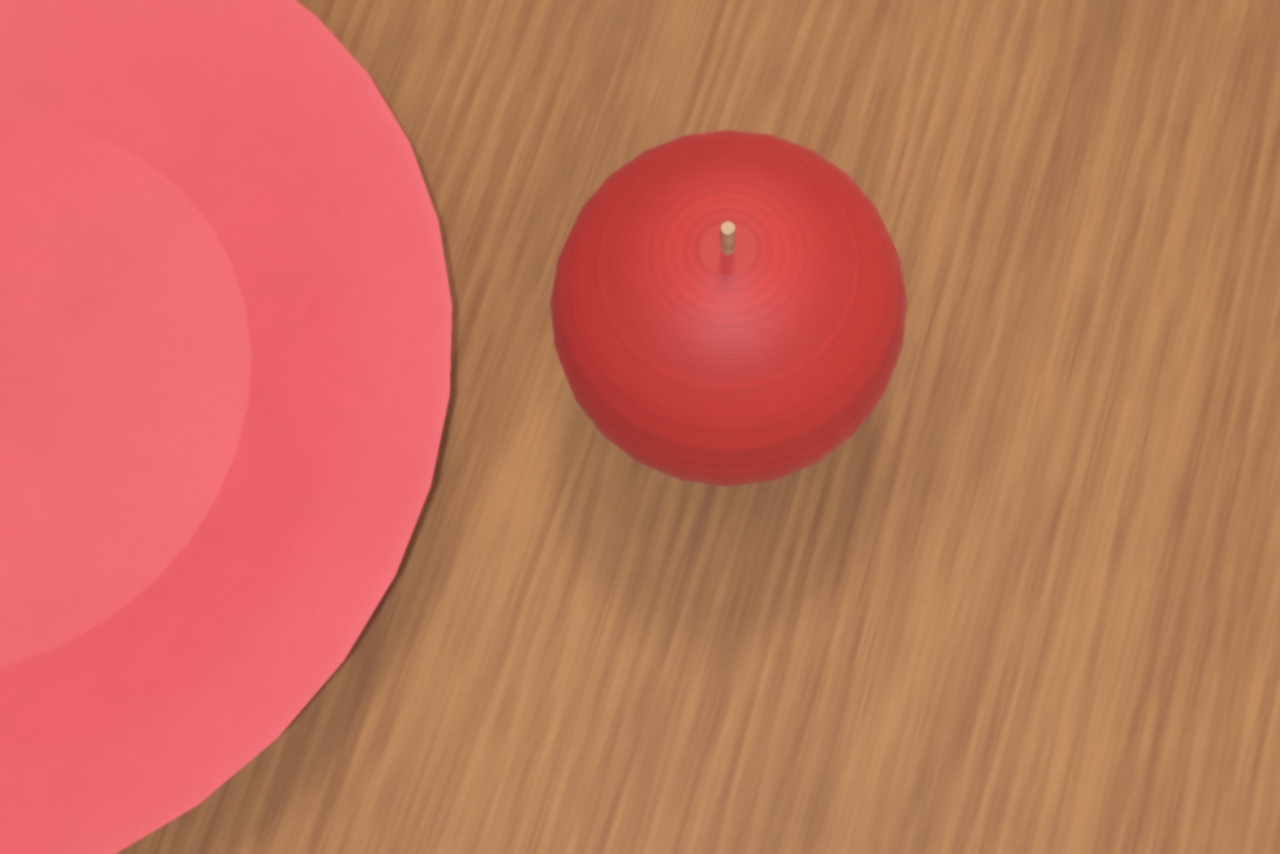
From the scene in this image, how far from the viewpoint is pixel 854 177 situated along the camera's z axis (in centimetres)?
36.0

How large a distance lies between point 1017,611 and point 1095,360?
0.061 m

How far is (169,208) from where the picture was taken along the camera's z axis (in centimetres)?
36.3

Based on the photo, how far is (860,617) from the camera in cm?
33.3

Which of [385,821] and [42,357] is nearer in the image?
[385,821]

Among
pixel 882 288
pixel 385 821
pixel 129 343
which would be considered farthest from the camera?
pixel 129 343

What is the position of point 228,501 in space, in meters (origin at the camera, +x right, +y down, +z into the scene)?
(-0.092, 0.017, 0.342)

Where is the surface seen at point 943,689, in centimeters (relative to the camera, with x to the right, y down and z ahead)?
(6.5, 5.7, 32.8)

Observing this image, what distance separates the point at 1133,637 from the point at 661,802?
10.8 cm

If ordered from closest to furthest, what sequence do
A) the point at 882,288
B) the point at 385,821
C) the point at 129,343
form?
the point at 882,288 < the point at 385,821 < the point at 129,343

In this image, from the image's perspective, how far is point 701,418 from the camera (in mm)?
289

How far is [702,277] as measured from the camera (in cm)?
28.4

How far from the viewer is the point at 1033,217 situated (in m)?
0.355

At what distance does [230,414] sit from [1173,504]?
213 mm

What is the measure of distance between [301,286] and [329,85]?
47mm

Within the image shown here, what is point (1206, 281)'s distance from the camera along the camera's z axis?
34.8 cm

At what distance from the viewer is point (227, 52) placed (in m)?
0.360

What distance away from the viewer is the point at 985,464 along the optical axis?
0.340 metres

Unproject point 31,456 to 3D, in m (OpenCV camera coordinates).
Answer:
(-0.139, 0.007, 0.348)

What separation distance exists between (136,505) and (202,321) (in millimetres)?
45

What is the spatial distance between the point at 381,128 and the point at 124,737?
14.5 centimetres

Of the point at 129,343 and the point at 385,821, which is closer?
the point at 385,821
